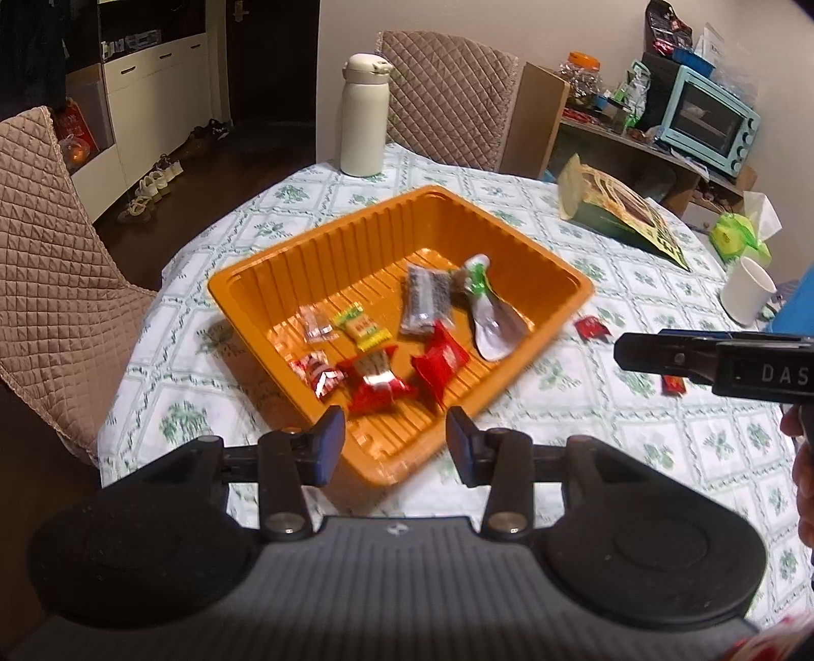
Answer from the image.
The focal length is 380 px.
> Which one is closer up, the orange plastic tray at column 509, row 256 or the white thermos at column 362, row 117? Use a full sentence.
In the depth comparison of the orange plastic tray at column 509, row 256 and the white thermos at column 362, row 117, the closer one is the orange plastic tray.
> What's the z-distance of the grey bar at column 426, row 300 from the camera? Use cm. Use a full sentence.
The range from the camera to the grey bar at column 426, row 300 is 33.8 centimeters.
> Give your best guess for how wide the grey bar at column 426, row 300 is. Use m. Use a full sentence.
The true width of the grey bar at column 426, row 300 is 0.044 meters.
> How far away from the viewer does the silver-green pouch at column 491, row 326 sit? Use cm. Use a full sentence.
The depth of the silver-green pouch at column 491, row 326 is 33.9 centimeters.
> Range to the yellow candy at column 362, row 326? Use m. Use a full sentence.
The distance from the camera to the yellow candy at column 362, row 326 is 0.324 meters.
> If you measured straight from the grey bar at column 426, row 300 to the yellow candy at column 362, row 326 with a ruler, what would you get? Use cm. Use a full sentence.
In the real scene, the grey bar at column 426, row 300 and the yellow candy at column 362, row 326 are separated by 6.1 centimeters, point to point.
